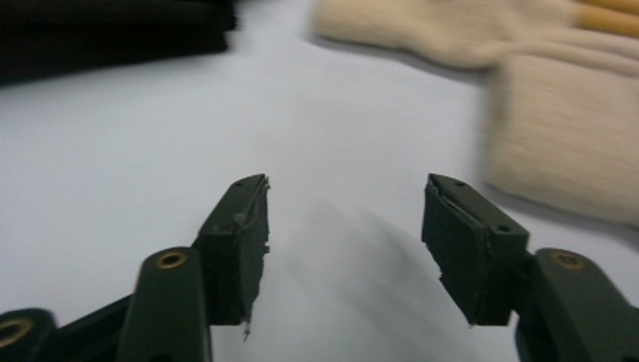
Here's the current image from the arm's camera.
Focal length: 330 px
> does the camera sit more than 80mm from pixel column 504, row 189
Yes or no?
Yes
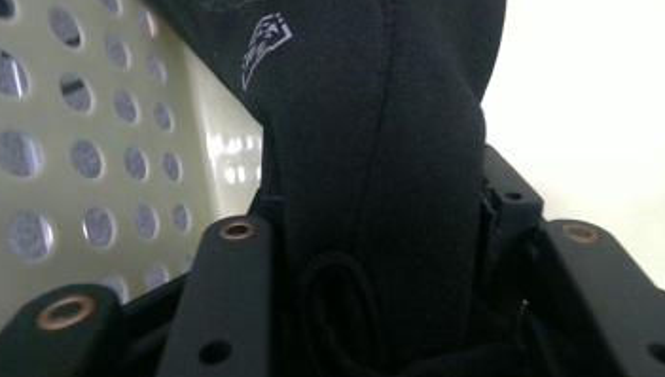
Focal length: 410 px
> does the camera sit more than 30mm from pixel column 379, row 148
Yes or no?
Yes
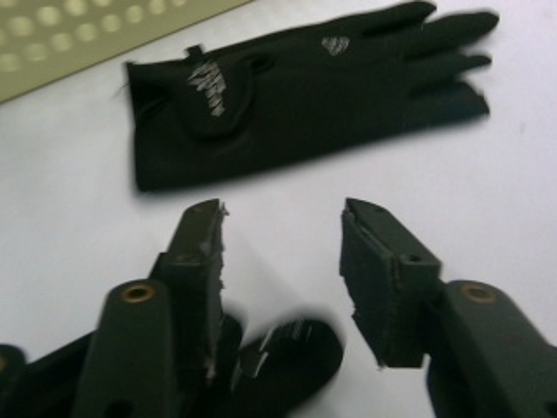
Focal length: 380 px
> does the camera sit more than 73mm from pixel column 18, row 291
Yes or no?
Yes
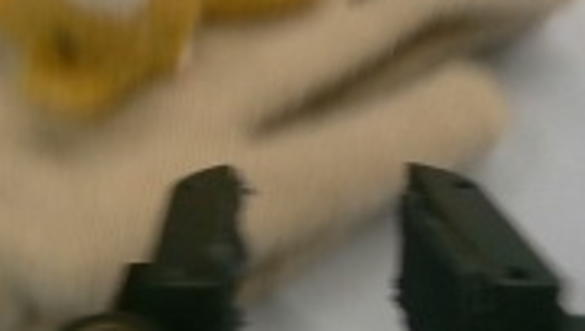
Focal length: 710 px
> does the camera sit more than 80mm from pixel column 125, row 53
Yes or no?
Yes
